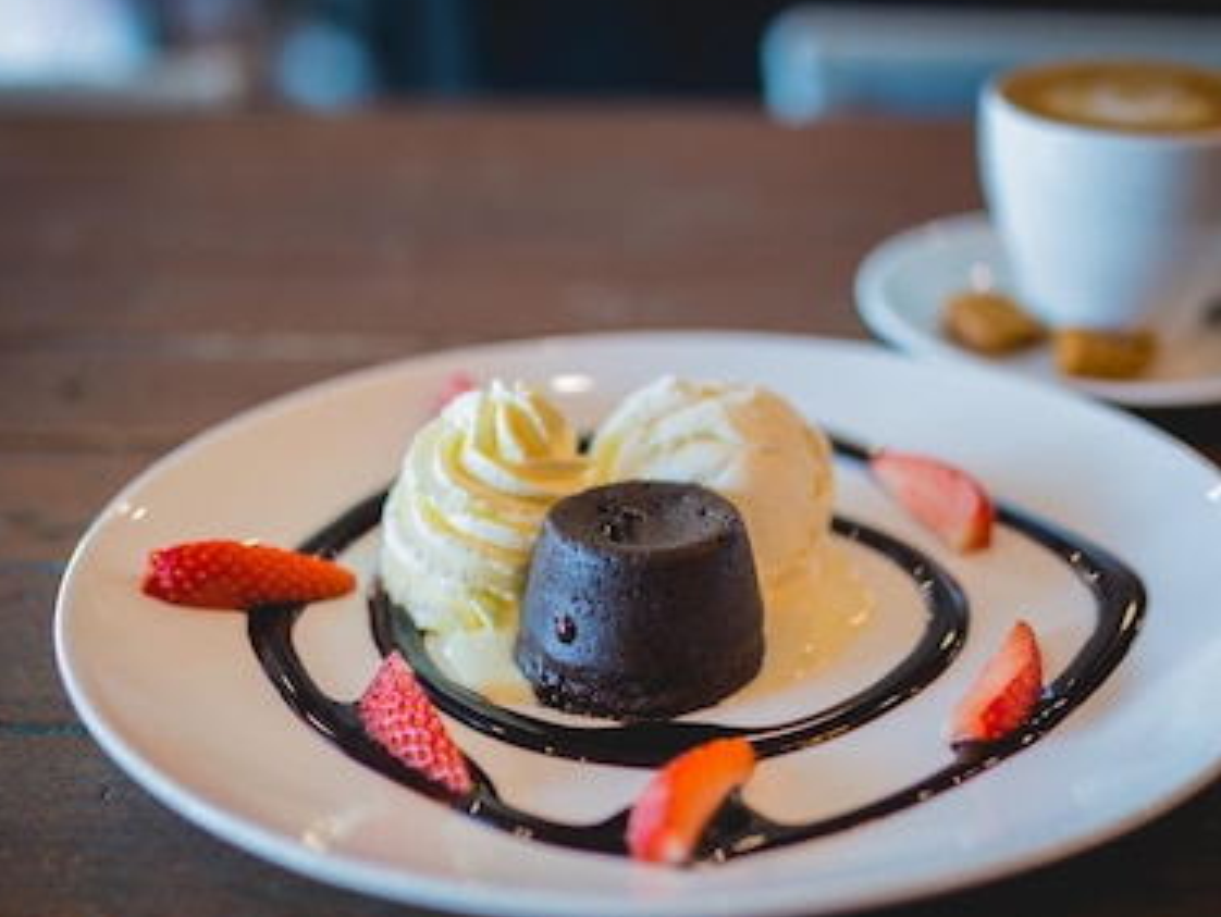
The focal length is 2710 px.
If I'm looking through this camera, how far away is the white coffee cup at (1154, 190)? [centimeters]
74.6 centimeters.
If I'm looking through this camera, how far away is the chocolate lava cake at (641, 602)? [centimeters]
57.7 centimeters.
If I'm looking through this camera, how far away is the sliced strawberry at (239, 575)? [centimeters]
59.4 centimeters.
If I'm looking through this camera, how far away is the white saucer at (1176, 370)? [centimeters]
76.1 centimeters.
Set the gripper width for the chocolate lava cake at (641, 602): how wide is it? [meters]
0.055 meters.
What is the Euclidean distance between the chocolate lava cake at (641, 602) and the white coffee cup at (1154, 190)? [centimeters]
24.5 centimeters.
